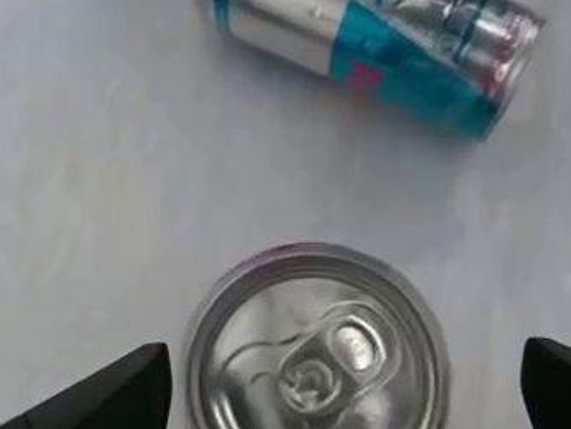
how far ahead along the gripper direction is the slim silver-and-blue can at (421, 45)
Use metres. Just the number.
0.125
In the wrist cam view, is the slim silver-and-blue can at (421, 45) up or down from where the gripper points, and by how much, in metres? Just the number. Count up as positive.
0.067
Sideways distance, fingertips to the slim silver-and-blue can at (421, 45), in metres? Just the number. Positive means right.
0.037
